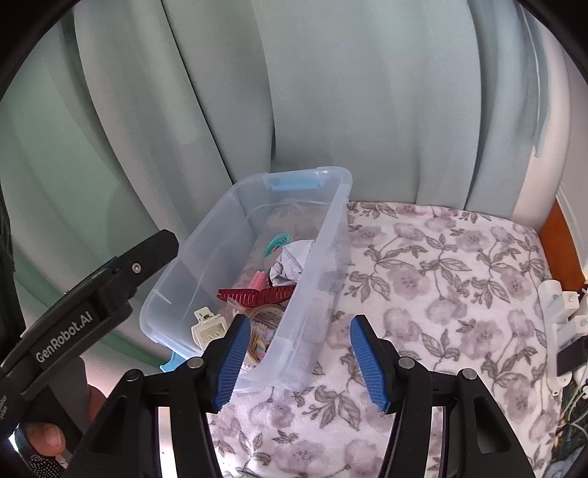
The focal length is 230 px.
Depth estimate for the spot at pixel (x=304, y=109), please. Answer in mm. About 313 mm.
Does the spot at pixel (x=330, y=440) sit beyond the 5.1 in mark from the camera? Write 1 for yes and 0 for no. 1
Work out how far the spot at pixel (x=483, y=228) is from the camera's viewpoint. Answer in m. About 0.343 m.
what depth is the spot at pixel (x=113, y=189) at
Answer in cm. About 28.1 cm.
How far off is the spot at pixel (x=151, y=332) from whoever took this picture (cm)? About 20.5 cm.
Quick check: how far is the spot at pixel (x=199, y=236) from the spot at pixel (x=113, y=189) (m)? About 0.196 m.
